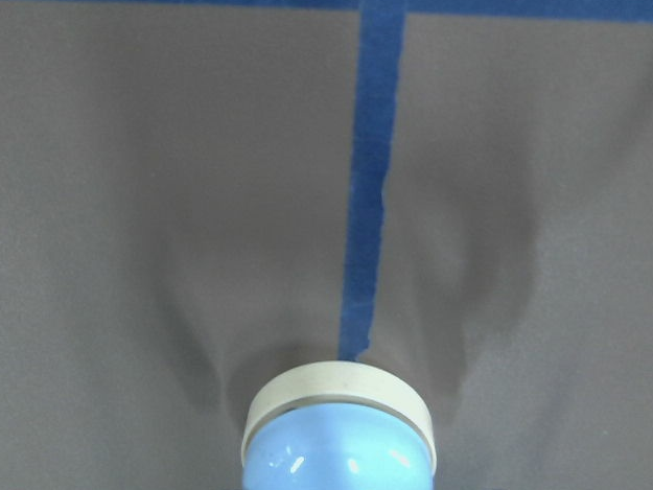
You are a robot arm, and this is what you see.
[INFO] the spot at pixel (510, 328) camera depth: 15.1 cm
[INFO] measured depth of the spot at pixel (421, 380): 16.4 cm
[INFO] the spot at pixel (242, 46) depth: 11.6 cm
